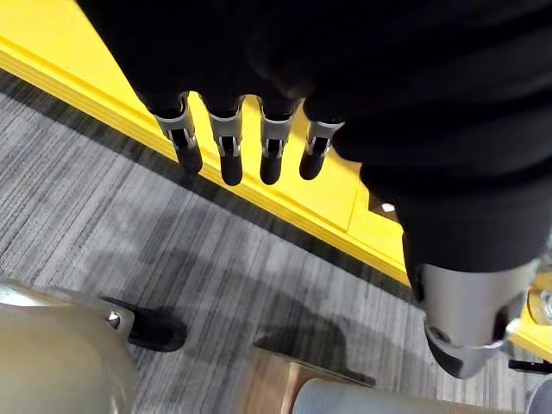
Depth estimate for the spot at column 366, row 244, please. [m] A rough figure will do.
0.49
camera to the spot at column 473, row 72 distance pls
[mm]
44
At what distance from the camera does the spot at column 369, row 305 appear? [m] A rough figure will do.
0.72
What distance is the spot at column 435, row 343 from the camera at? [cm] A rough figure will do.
11
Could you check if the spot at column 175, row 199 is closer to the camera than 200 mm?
No
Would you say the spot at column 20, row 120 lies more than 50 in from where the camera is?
No
